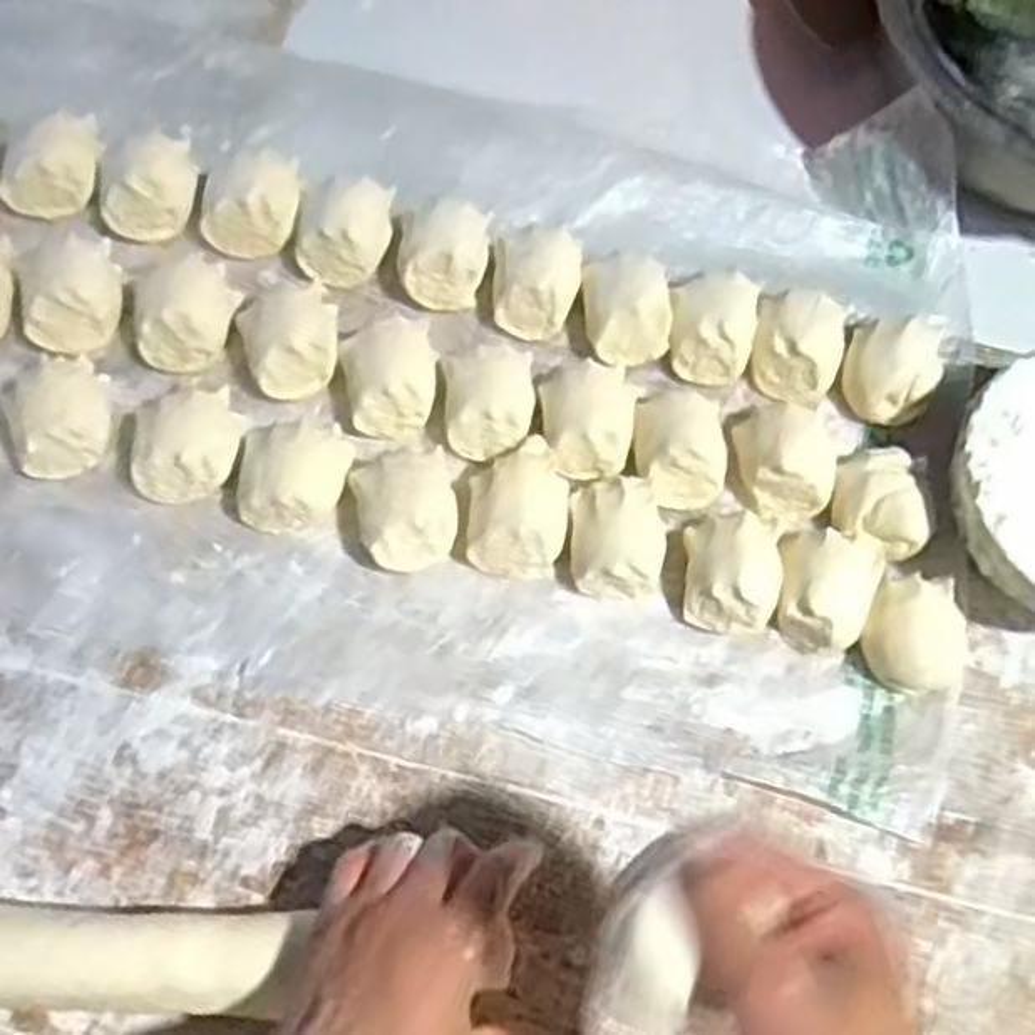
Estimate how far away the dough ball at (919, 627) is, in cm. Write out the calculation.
Edges: (913, 575), (913, 692)
True size ≈ 5.8 cm
Apparent size = 692 - 575 = 117 px
Focal length ≈ 1070 px
Distance from the camera = focal length * true size / apparent size = 1070 * 5.8 / 117 = 53.0 cm
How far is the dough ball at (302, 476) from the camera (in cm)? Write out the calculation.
Edges: (239, 464), (352, 464)
True size ≈ 5.7 cm
Apparent size = 352 - 239 = 113 px
Distance from the camera = focal length * true size / apparent size = 1070 * 5.7 / 113 = 54.0 cm
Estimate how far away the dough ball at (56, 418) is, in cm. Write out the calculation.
Edges: (56, 357), (56, 480)
True size ≈ 6.3 cm
Apparent size = 480 - 357 = 123 px
Distance from the camera = focal length * true size / apparent size = 1070 * 6.3 / 123 = 54.8 cm
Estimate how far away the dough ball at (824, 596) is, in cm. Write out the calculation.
Edges: (830, 527), (830, 649)
True size ≈ 6.2 cm
Apparent size = 649 - 527 = 122 px
Distance from the camera = focal length * true size / apparent size = 1070 * 6.2 / 122 = 54.4 cm
